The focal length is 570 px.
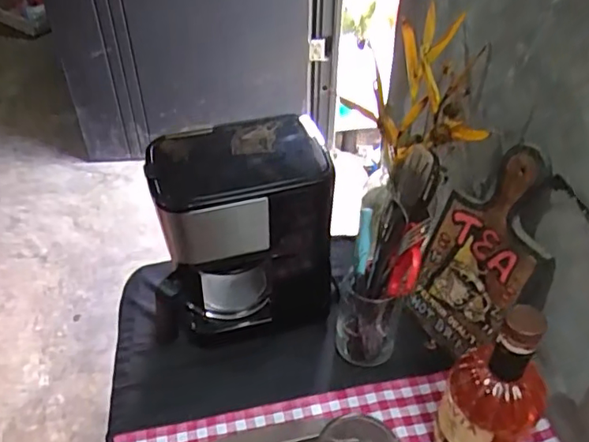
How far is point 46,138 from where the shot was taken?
6.752ft

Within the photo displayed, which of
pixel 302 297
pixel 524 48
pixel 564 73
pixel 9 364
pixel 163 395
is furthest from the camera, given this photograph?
pixel 9 364

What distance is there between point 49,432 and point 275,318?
2.888 ft

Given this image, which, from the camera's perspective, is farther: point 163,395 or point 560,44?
point 163,395

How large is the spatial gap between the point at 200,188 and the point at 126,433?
0.298 metres

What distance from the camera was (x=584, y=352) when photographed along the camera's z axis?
57.9 centimetres

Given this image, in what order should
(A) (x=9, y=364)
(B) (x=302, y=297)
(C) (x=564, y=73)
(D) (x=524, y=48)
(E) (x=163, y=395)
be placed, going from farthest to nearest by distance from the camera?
(A) (x=9, y=364) → (B) (x=302, y=297) → (E) (x=163, y=395) → (D) (x=524, y=48) → (C) (x=564, y=73)

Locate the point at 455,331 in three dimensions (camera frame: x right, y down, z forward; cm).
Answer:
(20.1, 13.8, 71.4)

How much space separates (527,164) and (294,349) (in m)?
0.359

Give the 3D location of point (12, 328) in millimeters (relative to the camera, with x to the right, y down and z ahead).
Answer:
(-760, 290, 1539)

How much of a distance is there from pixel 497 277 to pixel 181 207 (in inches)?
14.18

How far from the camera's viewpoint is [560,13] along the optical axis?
54.7 cm

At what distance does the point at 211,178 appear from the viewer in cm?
60.1

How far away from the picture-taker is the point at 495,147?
708 millimetres

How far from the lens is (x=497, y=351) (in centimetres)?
54.6

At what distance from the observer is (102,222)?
1.835 m

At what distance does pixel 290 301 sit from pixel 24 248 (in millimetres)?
1213

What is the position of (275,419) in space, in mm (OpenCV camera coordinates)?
(-22, 232, 669)

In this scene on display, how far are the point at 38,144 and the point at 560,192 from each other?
1.876 meters

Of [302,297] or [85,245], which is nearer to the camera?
[302,297]

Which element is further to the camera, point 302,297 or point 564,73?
point 302,297

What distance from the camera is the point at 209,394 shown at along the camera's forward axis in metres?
0.694

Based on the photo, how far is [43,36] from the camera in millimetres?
2239
